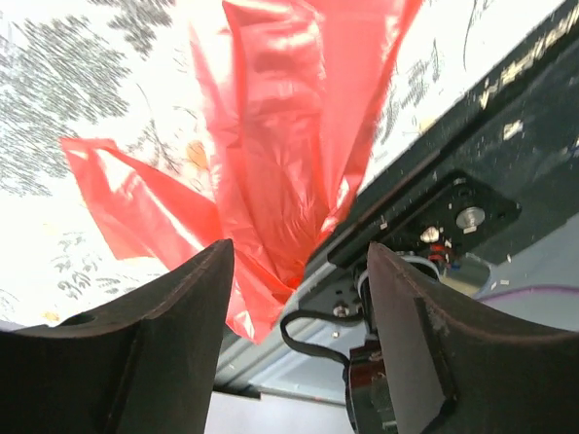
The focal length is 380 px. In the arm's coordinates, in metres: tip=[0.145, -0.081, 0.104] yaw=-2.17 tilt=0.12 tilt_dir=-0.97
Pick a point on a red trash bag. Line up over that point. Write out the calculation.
Red trash bag: at (295, 45)
Where the gripper would land: (295, 127)
Offset right in the image: about 0.000 m
Offset up in the image: about 0.044 m
Image right, in the arm's axes = (cos(yaw), sin(yaw)) = (cos(-2.17), sin(-2.17)) = (-0.564, -0.826)
Image up, in the arm's axes = (-sin(yaw), cos(yaw)) = (0.826, -0.564)
Move = offset right * image right + offset up * image up = 0.000 * (-0.564, -0.826) + 0.044 * (0.826, -0.564) = (0.036, -0.025) m
Goal = tip + move = (0.145, -0.081) + (0.036, -0.025) = (0.181, -0.106) m
Distance to move = sqrt(0.036^2 + (-0.025)^2) = 0.044 m
Lined up before moving (within 0.02 m)? 0.044 >= 0.02, so no
